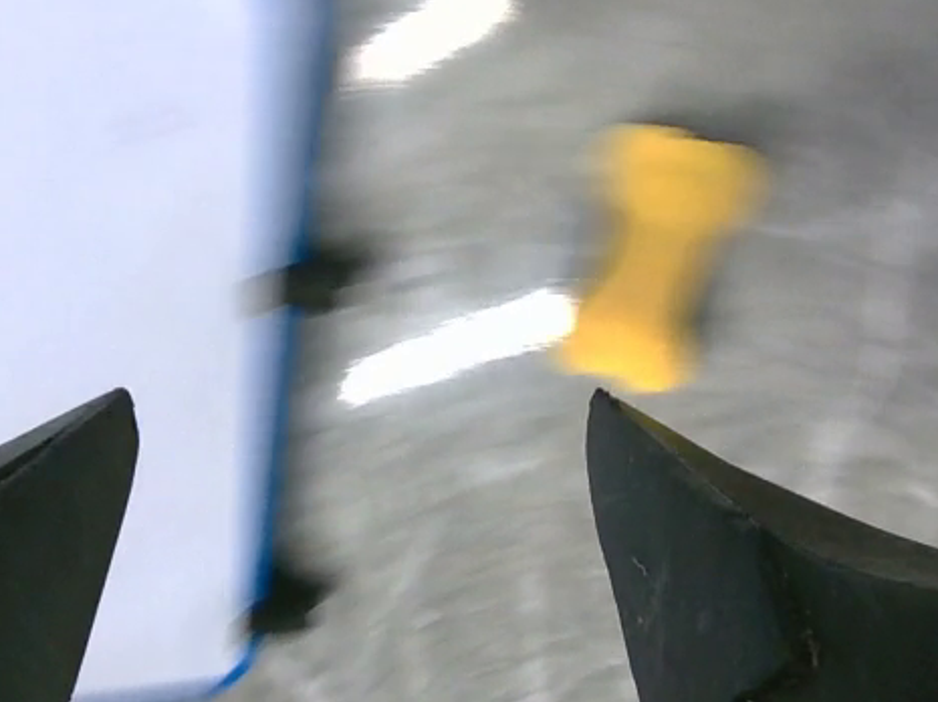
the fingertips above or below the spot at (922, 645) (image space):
Above.
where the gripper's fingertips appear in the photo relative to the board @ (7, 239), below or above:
Below.
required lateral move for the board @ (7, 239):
Left.
